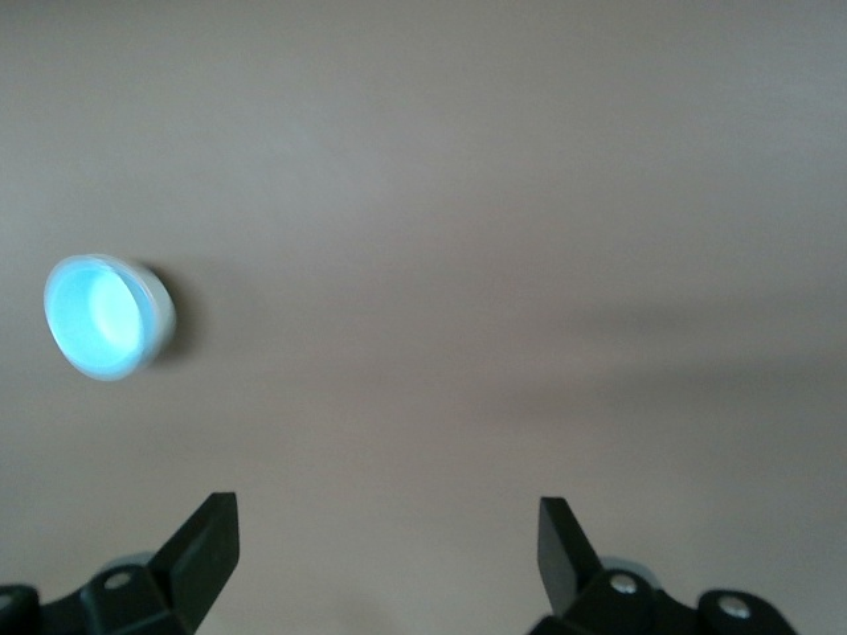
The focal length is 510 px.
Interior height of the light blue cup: 1.7 inches
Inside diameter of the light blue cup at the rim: 4.4 inches
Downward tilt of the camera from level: 76°
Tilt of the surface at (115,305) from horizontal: 2°
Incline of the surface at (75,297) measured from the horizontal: 68°
